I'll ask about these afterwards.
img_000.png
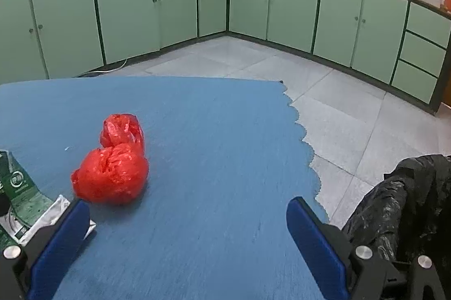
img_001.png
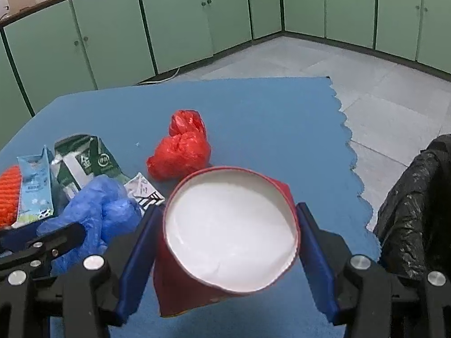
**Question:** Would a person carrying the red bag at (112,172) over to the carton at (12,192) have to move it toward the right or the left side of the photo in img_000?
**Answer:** Left

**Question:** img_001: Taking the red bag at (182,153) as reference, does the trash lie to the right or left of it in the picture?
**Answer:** Left

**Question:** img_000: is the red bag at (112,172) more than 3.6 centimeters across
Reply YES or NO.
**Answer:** YES

